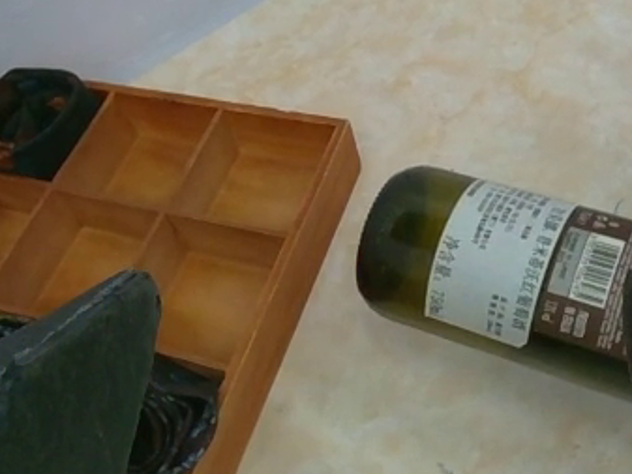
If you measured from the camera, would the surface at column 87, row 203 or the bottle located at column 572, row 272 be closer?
The bottle located at column 572, row 272.
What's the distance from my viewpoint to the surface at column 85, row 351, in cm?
11.9 cm.
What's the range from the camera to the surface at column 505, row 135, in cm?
53.1 cm.
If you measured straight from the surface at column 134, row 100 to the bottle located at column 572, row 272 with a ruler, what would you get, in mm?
355 mm.
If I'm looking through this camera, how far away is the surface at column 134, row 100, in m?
0.563 m.
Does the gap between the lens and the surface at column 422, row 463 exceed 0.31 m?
Yes.
